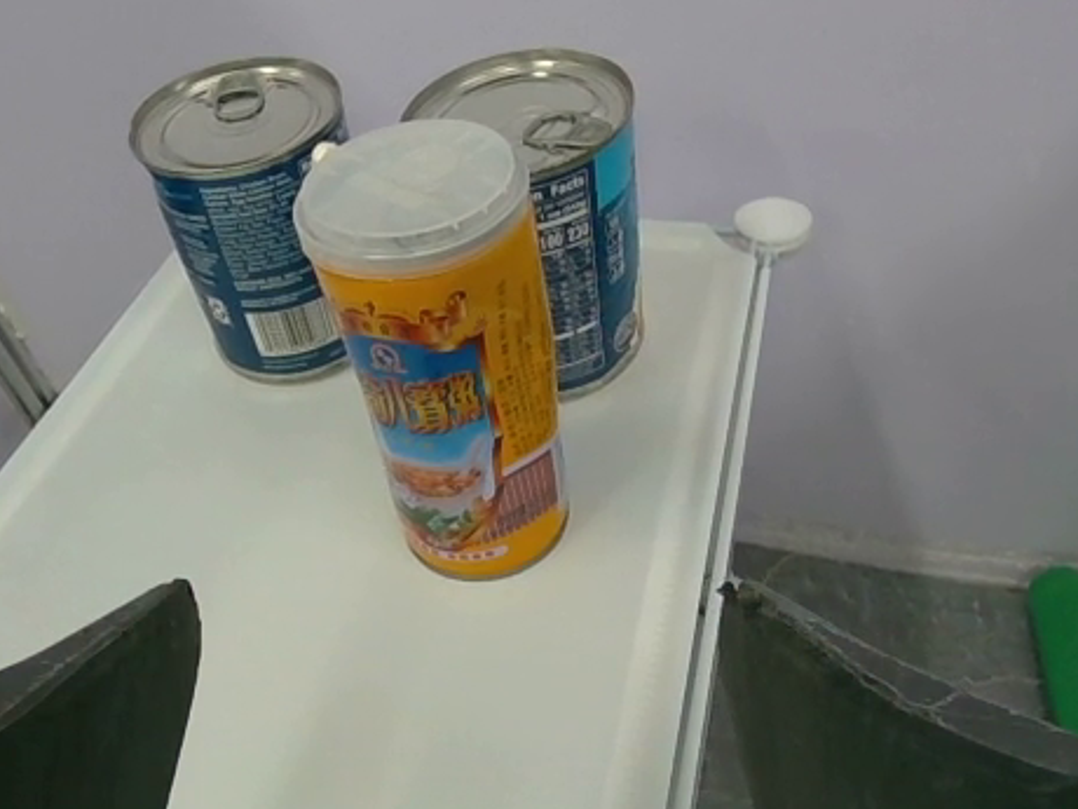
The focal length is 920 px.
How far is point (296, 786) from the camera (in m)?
0.289
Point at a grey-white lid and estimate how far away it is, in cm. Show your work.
Position in the image: (240, 116)
Endpoints: (132, 137), (339, 95)
Apparent size = sqrt((339 - 132)^2 + (137 - 95)^2) = 211 px
Real size: about 8.4 cm
Distance = focal length * real size / apparent size = 920 * 8.4 / 211 = 36.6 cm
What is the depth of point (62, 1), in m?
0.569
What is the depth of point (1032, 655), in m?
0.603
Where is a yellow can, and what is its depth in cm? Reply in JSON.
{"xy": [411, 216], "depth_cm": 23.7}
